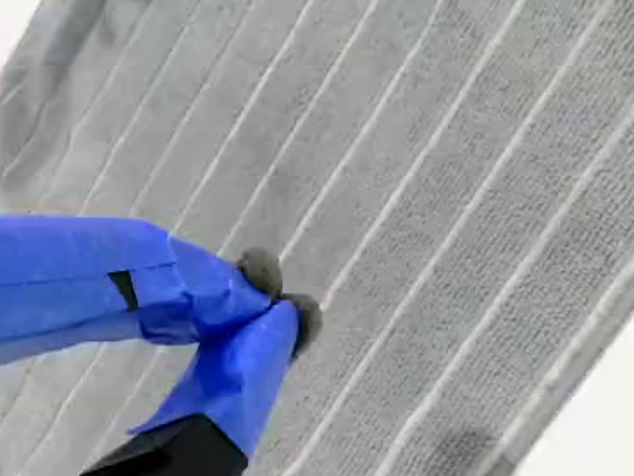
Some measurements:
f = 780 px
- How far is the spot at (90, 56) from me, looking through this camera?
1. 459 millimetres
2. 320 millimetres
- 2.
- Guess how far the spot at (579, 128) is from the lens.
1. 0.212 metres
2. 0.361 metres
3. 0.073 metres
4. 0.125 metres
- 1.
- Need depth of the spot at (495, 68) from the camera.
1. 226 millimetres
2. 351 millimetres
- 1.
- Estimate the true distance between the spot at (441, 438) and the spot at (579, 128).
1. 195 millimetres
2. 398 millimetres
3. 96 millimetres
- 3.
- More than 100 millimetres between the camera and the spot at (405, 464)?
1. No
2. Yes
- 2.
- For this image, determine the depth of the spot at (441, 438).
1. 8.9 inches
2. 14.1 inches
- 1.
